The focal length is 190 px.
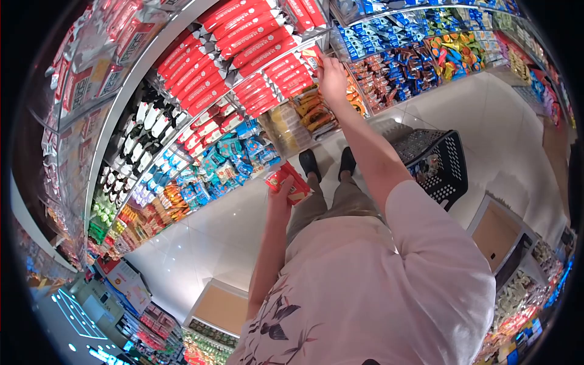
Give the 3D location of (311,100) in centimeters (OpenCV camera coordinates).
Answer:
(4.9, -32.4, 65.6)

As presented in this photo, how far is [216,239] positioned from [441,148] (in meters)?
2.158

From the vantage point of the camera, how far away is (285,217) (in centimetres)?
44.2

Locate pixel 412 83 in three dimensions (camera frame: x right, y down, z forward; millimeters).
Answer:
(493, -446, 608)

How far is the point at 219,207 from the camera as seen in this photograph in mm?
1638

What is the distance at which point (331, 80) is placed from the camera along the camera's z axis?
40.1 centimetres

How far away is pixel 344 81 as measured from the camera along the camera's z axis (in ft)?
1.341

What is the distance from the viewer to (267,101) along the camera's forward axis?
1.666 ft

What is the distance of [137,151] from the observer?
1.184ft

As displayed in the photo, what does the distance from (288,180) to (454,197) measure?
97.2cm

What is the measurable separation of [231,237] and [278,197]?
1564 millimetres

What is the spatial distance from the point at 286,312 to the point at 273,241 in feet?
0.690

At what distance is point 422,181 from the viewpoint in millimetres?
1048

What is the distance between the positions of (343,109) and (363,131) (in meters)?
0.087

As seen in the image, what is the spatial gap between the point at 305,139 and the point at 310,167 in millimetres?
496

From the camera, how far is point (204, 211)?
1.683 metres

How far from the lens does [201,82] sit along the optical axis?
0.797 ft

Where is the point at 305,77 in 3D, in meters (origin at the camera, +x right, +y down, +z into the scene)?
(0.019, -0.312, 0.472)
